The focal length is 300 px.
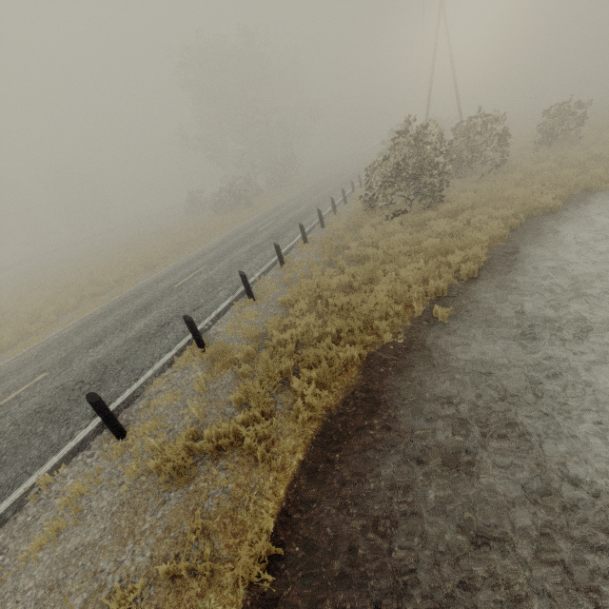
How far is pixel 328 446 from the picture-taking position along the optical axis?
464cm

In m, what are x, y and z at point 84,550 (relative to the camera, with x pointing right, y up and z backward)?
(-2.88, -3.21, -3.98)

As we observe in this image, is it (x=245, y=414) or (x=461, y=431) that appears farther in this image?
(x=245, y=414)

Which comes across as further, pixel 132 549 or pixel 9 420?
pixel 9 420

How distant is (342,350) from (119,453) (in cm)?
444

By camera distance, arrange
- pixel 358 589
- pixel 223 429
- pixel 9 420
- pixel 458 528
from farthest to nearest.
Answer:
pixel 9 420 → pixel 223 429 → pixel 458 528 → pixel 358 589

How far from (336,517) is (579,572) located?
2.37 m

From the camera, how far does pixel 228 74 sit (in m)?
33.6

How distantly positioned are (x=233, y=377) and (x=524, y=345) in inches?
221

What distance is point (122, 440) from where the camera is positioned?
222 inches

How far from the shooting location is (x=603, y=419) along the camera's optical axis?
159 inches

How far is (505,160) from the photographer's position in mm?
16172

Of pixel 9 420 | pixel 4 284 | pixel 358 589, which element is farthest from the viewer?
pixel 4 284

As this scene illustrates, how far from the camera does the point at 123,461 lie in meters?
5.16

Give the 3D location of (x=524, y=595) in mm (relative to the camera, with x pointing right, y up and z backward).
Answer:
(2036, -2687, -2814)

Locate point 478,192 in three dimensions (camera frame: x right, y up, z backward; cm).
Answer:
(778, 501, -1364)

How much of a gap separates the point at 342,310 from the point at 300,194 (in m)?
23.3

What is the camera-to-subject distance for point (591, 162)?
477 inches

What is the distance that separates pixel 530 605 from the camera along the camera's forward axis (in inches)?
108

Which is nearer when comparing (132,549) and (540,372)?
(132,549)

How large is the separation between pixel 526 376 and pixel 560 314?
2054mm
